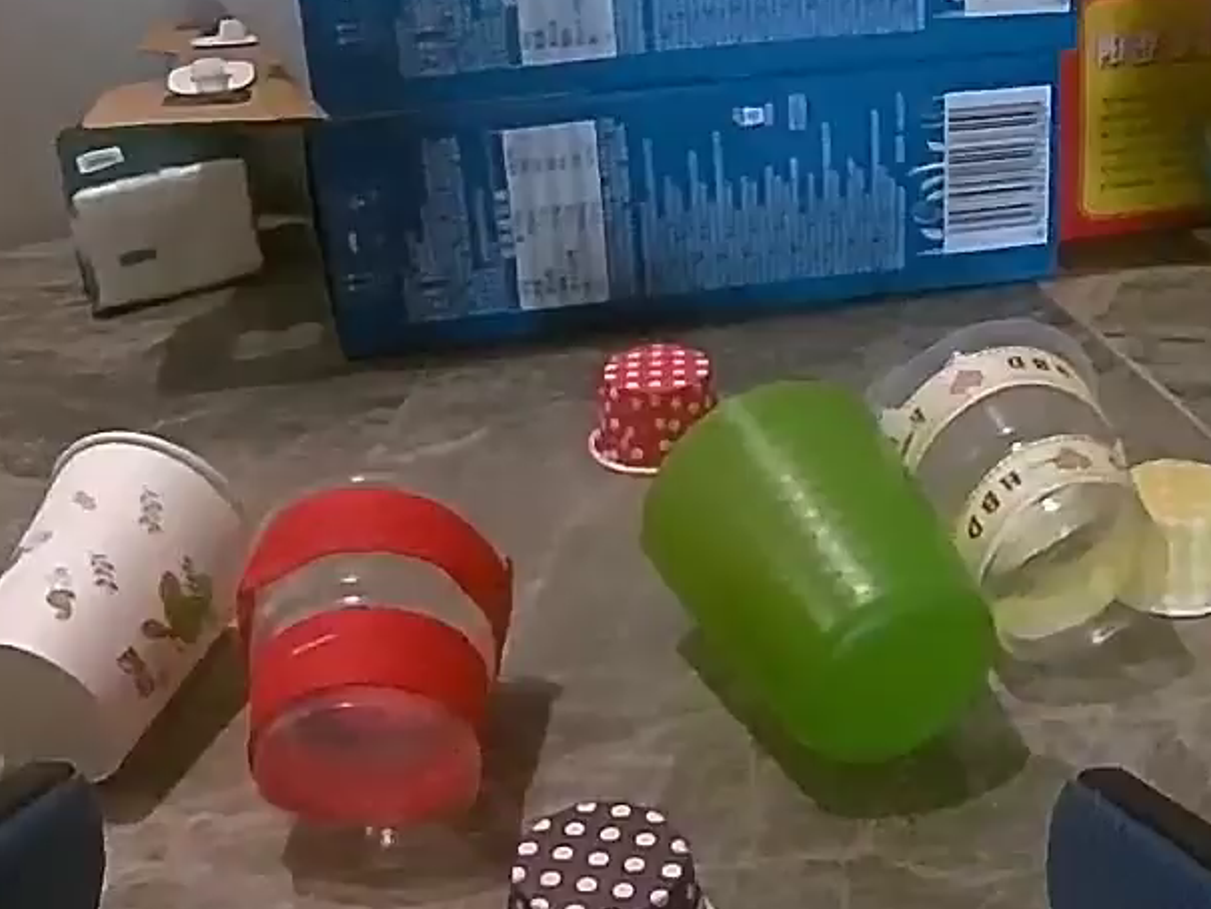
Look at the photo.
Which has fewer pixel columns between it and the image's left edge: the green cup at x=791, y=529 or the white paper cup at x=113, y=603?

The white paper cup.

After mirroring the image horizontally, which of the two has the smaller x coordinate, the white paper cup at x=113, y=603 or the green cup at x=791, y=529?

The green cup.

